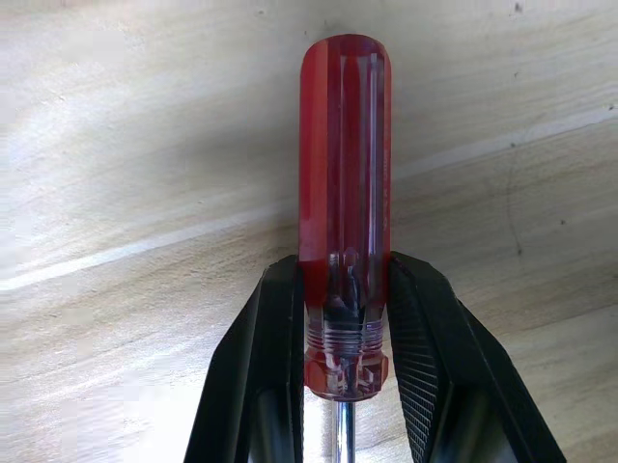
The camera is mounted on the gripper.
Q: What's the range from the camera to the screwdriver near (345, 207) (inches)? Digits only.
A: 3.5
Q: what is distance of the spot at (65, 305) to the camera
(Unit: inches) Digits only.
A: 4.3
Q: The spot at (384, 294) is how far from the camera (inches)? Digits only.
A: 3.6
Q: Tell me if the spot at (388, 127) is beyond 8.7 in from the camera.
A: No
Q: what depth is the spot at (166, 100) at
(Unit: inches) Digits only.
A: 4.2
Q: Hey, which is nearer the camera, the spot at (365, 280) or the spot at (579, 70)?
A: spot at (365, 280)
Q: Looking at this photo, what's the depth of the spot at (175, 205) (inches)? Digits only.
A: 4.3
